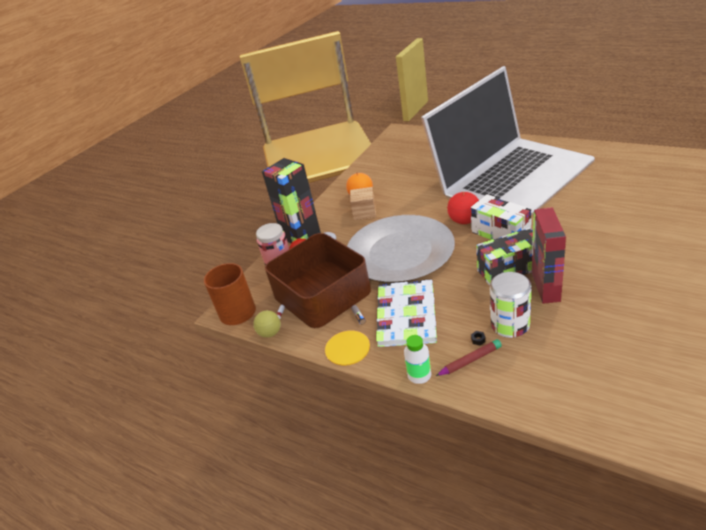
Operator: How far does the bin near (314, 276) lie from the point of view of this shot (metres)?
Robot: About 1.35 metres
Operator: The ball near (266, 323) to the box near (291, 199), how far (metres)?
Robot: About 0.34 metres
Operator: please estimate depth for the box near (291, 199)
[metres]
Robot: About 1.37 metres
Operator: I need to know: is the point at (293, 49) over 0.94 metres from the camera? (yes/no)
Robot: Yes
